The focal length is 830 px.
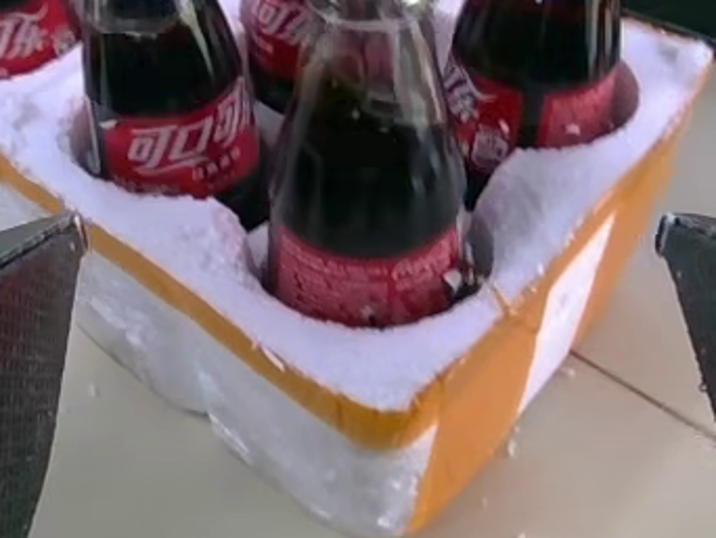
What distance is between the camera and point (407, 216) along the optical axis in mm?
191

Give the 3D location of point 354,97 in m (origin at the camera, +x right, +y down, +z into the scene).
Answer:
(-0.001, -0.037, 0.176)

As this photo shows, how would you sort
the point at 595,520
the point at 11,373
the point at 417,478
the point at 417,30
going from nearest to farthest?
the point at 11,373, the point at 417,30, the point at 417,478, the point at 595,520

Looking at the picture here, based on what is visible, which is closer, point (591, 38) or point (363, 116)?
point (363, 116)

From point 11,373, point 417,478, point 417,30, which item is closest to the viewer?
point 11,373

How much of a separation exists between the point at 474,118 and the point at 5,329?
189 mm

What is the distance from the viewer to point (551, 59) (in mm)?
229

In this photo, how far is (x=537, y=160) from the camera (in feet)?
0.766

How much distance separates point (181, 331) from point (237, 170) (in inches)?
2.04

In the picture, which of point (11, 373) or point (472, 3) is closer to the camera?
point (11, 373)

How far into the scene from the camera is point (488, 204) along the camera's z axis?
0.753 ft

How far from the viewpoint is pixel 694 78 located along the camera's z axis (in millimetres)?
253

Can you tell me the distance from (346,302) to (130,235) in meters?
0.060

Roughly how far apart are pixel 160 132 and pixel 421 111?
0.081 metres

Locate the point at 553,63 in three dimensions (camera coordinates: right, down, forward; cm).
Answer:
(5.3, -5.6, 22.9)

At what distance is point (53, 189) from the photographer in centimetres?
22.4

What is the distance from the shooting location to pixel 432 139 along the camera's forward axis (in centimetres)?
18.7

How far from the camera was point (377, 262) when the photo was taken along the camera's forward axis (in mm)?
195

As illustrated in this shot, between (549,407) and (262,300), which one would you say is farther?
(549,407)

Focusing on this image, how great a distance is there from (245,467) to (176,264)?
99mm

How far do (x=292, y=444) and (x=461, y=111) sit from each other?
10.7 centimetres

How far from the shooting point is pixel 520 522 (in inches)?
10.80

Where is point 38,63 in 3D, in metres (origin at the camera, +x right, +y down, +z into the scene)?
(-0.110, -0.071, 0.271)
